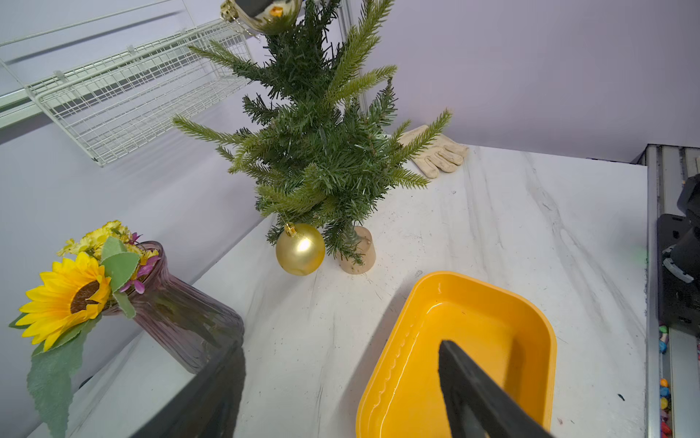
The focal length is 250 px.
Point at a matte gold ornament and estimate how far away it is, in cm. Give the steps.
Pixel: (300, 250)
Endpoints: (275, 248), (324, 250)
Size in pixels = √((324 − 275)² + (250 − 248)²) = 49 px
Real size ≈ 5.5 cm
Distance = focal length × real size ÷ size in pixels = 250 × 5.5 ÷ 49 = 28.1 cm
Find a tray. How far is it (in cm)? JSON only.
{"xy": [458, 309], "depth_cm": 38.1}
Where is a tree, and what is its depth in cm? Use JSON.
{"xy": [314, 183], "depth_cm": 27.3}
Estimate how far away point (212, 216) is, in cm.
59.8
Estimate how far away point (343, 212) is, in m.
0.29
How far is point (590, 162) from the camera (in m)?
0.53
